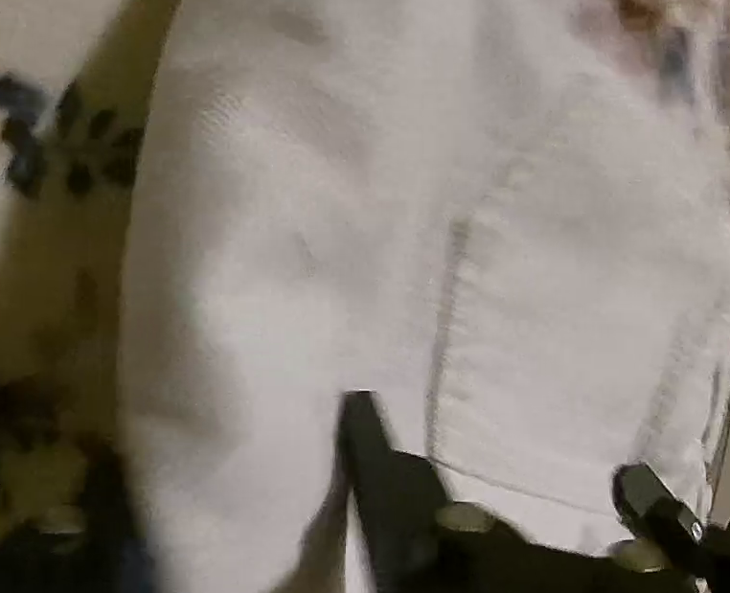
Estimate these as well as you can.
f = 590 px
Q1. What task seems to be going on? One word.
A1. Laundry

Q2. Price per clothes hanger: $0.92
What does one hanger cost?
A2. $0.92 per hanger

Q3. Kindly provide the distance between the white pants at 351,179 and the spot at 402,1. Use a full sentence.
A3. The actual distance between the white pants at 351,179 and the spot at 402,1 is close to 5.9 cm.

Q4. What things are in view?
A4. A white garment with a pocket, dark gripper fingers, and a cream surface with dark leaf shapes are in view.

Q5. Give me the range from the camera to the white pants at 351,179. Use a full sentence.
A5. The image puts the white pants at 351,179 at a depth of 14.2 cm.

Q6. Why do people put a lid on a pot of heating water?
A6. A lid traps heat and steam, so the water boils sooner.

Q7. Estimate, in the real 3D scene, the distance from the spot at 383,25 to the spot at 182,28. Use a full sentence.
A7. As the crow flies, the spot at 383,25 to the spot at 182,28 is 5.4 cm.

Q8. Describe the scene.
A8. A close, slightly blurry view shows a white garment with a stitched patch pocket. Dark gripper fingers reach in from the bottom edge. On the left is a cream surface with a dark leafy pattern.

